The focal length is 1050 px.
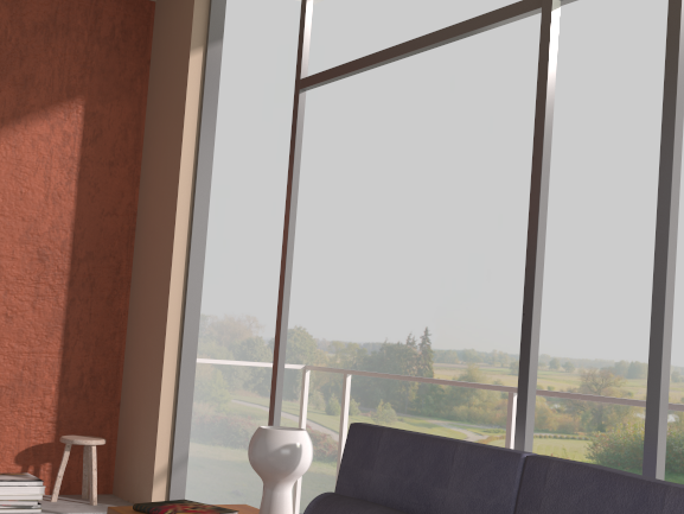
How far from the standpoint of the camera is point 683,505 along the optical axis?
226 cm

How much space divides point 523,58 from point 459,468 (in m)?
20.6

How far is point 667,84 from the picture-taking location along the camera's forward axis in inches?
119

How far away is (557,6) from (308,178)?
1953 centimetres

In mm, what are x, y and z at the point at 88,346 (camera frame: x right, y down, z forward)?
(-1433, 502, 5930)

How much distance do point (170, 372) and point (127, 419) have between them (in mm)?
540

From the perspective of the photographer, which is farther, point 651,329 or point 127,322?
point 127,322

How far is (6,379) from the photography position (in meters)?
5.68

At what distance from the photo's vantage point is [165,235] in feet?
18.8

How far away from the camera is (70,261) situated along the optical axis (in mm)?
5897

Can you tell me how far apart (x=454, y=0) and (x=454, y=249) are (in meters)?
5.41

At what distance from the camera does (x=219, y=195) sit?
2312 centimetres

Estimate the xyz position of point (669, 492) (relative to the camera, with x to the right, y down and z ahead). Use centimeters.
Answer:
(72, 52, 230)

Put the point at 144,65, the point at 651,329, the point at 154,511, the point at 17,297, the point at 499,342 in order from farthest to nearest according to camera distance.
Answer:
the point at 499,342 → the point at 144,65 → the point at 17,297 → the point at 154,511 → the point at 651,329

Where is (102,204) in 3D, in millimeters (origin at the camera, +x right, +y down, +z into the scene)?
(-1366, -297, 6007)

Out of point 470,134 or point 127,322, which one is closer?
point 127,322

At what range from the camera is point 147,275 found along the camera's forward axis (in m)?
5.87

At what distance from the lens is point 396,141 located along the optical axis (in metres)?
22.7

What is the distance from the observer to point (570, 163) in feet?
72.9

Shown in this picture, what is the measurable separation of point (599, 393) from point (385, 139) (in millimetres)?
6997

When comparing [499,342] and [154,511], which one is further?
[499,342]

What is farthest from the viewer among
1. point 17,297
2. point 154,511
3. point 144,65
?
point 144,65

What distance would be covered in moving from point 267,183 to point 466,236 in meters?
4.49
